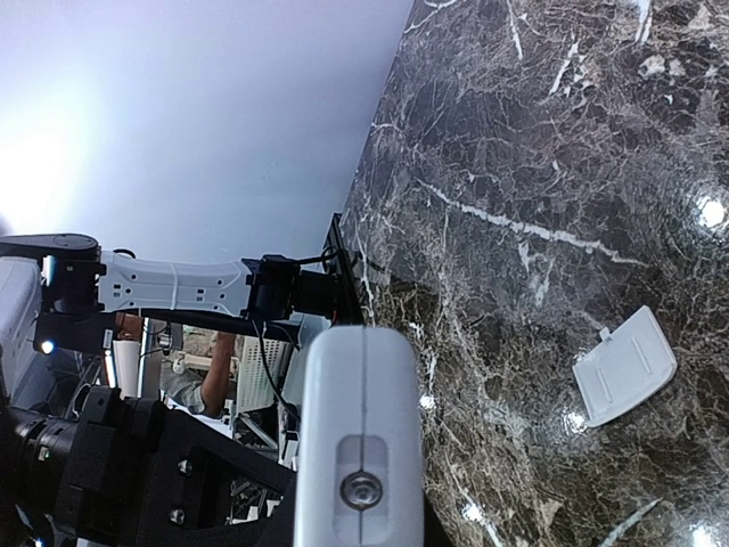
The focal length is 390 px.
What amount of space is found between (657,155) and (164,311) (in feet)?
2.775

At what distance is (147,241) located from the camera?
70.1 cm

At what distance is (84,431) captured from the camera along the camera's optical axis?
0.386 feet

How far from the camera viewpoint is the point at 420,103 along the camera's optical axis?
1.367 feet

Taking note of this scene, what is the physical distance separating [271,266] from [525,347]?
14.39 inches

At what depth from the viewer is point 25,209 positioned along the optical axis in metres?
0.611

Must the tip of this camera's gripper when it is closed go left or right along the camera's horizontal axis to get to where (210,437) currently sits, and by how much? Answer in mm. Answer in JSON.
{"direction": "left", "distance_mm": 60}

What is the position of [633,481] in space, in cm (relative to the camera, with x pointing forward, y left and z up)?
(11.6, -11.5, -8.5)

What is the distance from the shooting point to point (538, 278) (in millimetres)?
203

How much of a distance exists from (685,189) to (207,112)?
65.4 centimetres

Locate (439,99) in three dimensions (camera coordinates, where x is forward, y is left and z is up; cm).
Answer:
(37.1, -8.8, 18.1)

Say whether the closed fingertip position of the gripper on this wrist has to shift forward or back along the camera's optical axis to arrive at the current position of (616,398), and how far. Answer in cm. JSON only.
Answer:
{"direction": "forward", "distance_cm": 4.1}

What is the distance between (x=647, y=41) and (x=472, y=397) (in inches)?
9.23

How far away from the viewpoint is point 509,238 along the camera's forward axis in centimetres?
23.4

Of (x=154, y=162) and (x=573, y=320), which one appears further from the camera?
(x=154, y=162)

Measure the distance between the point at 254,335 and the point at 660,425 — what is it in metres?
0.810

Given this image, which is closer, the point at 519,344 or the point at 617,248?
the point at 617,248

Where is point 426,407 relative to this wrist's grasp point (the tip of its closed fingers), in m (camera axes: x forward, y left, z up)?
(0.199, -0.057, -0.053)

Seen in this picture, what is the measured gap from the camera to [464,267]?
280 mm

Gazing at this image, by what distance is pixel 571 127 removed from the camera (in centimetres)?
18.9

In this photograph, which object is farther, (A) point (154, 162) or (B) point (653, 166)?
(A) point (154, 162)

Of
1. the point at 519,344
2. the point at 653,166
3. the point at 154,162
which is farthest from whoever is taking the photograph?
the point at 154,162

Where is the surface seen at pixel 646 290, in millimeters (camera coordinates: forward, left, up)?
(133, -124, -7)

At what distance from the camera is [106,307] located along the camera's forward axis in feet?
1.273

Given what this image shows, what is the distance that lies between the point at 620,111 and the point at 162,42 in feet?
2.132

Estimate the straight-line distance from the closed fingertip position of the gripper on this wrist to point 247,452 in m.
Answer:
0.071

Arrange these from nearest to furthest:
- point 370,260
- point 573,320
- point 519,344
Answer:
point 573,320 → point 519,344 → point 370,260
